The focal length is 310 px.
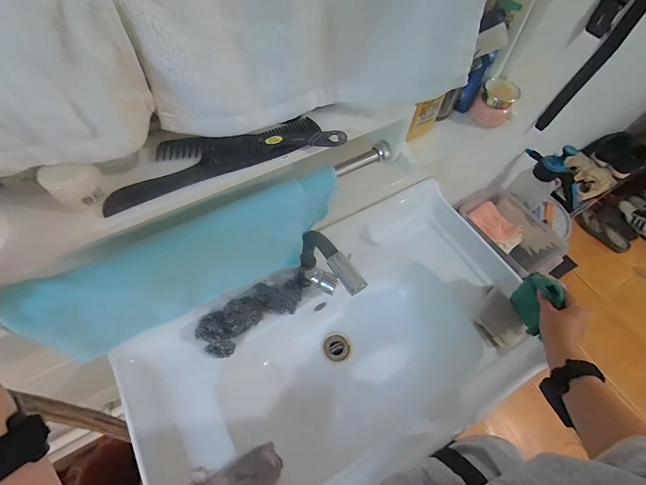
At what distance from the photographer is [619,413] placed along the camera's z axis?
391 millimetres

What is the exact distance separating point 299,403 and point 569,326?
508 millimetres

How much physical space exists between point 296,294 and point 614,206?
65.79 inches

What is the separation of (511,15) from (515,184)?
841 mm

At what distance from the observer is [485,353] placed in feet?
2.130

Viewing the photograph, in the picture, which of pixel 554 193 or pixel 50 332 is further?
pixel 554 193

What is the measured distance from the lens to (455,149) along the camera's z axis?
119.2 cm

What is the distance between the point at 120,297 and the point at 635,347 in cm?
175.9

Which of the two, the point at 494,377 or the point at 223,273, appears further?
the point at 494,377

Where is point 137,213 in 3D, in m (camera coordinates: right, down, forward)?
(-0.242, -0.037, 0.410)

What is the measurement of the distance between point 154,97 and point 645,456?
516 mm

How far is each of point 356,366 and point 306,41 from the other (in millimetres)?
644

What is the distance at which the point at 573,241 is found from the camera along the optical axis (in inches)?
61.66

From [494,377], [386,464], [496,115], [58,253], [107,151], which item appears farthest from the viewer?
[494,377]

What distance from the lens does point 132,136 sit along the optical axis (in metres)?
0.258

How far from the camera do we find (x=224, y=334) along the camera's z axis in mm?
610

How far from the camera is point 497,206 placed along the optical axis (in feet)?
3.553

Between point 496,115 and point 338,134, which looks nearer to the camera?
point 338,134

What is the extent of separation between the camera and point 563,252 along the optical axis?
3.432 ft

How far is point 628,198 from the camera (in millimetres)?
1503

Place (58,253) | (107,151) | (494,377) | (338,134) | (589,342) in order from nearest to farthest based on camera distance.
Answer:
1. (107,151)
2. (338,134)
3. (58,253)
4. (494,377)
5. (589,342)

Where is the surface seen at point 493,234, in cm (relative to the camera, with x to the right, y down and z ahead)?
(57.1, -2.5, 105.0)

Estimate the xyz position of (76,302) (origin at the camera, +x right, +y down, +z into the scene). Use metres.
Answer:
(-0.270, 0.066, 0.345)
